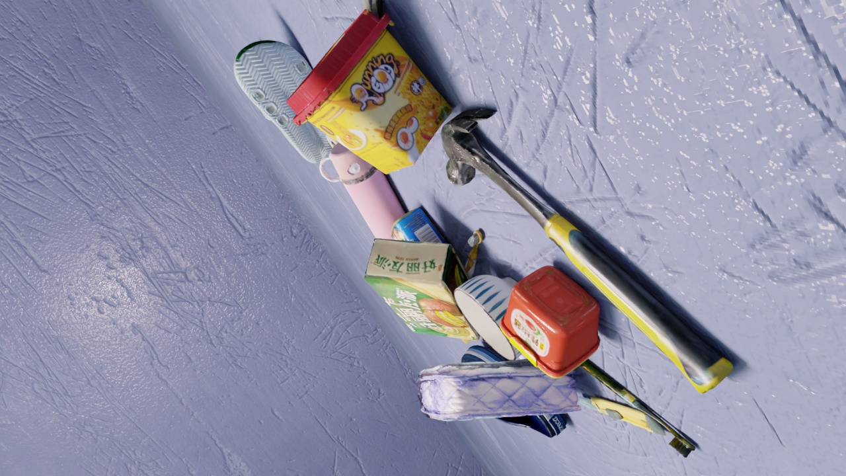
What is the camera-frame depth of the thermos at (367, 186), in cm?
98.5
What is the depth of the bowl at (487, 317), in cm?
77.7
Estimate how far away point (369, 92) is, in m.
0.532
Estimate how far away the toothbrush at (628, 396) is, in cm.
68.5
